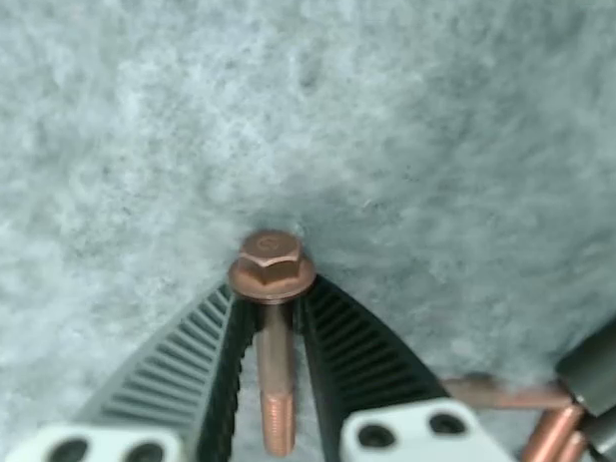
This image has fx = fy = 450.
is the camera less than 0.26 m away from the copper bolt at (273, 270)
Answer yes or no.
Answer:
Yes.
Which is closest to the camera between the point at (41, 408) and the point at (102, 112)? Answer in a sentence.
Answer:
It looks like the point at (102, 112) is nearer.
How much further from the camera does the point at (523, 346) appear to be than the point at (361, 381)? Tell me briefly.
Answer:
by 0.044 m
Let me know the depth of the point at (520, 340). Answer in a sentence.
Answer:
The depth is 0.131 m.
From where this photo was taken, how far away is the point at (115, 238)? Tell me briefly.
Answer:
Roughly 0.114 m from the viewpoint.
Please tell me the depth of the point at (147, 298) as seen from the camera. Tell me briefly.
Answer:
Roughly 0.121 m from the viewpoint.
